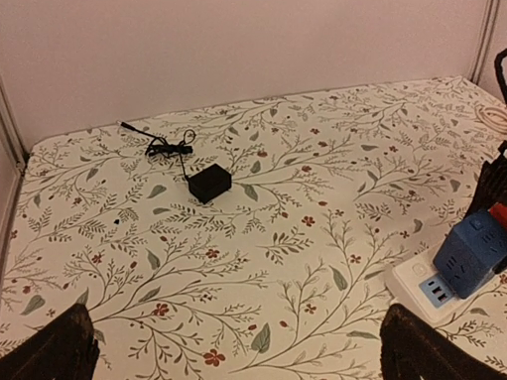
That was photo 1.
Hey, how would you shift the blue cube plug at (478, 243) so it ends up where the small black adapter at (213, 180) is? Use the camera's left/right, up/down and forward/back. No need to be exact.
259 millimetres to the left, then 50 millimetres up, then 190 millimetres forward.

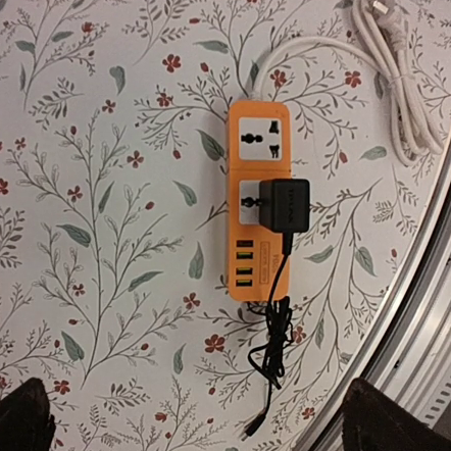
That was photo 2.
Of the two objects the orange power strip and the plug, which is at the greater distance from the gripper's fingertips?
The orange power strip.

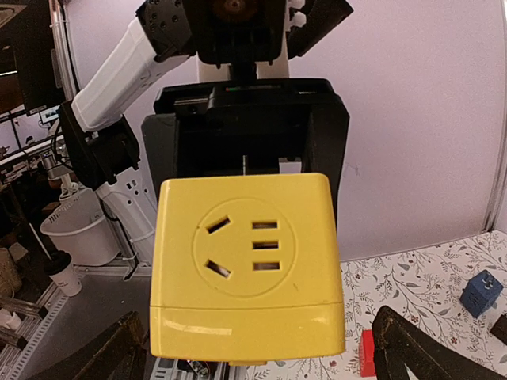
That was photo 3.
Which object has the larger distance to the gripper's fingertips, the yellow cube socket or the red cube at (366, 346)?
The red cube.

